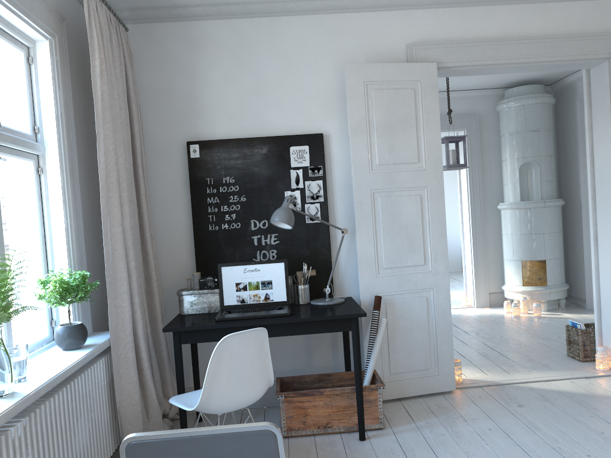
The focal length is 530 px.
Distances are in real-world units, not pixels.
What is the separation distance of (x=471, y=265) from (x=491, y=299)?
0.51 meters

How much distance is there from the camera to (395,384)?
3696mm

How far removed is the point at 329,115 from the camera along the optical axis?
3752 millimetres

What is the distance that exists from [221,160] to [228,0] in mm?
1065

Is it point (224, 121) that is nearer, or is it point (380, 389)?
point (380, 389)

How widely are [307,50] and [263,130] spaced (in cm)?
64

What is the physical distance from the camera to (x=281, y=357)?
3797mm

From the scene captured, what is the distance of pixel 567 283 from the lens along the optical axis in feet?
21.6

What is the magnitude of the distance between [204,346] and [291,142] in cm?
157

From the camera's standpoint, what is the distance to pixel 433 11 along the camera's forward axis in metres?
3.76

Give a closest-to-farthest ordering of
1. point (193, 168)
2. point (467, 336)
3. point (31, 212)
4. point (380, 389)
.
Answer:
point (31, 212) < point (380, 389) < point (193, 168) < point (467, 336)

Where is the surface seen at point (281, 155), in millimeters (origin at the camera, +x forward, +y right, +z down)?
(3691, -169, -582)

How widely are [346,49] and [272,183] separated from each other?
1.09 meters

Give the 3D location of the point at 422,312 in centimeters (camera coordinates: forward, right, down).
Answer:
(372, 82, 52)

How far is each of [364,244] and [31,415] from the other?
7.40ft

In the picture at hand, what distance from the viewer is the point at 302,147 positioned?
145 inches

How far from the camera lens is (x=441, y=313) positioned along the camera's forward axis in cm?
376

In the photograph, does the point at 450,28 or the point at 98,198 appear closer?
the point at 98,198

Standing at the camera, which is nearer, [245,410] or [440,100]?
[245,410]

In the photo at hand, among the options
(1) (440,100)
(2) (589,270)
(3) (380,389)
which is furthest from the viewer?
(1) (440,100)

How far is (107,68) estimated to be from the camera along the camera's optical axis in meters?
2.96

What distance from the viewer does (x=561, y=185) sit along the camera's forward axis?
22.6 feet

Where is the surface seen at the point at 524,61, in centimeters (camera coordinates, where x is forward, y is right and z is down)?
(377, 156, -126)
